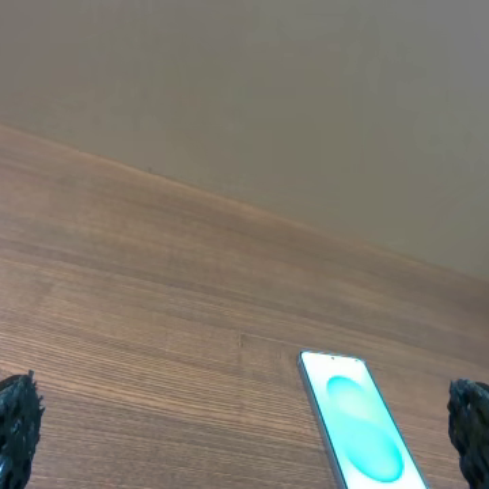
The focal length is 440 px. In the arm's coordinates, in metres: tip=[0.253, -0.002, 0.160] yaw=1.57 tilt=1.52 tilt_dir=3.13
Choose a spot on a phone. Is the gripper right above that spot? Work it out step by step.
Phone: at (368, 453)
Spot straight below the gripper: below the image
Offset right in the image: about 0.158 m
Offset up in the image: about 0.145 m
Image right, in the arm's axes = (cos(yaw), sin(yaw)) = (cos(1.57), sin(1.57)) = (0.001, 1.000)
Image up, in the arm's axes = (-sin(yaw), cos(yaw)) = (-1.000, 0.001)
Move = offset right * image right + offset up * image up = 0.158 * (0.001, 1.000) + 0.145 * (-1.000, 0.001) = (-0.145, 0.158) m
Goal = tip + move = (0.253, -0.002) + (-0.145, 0.158) = (0.108, 0.156) m
Length of the move = sqrt((-0.145)^2 + 0.158^2) = 0.214 m
Lined up (within 0.02 m)? 0.214 >= 0.02, so no
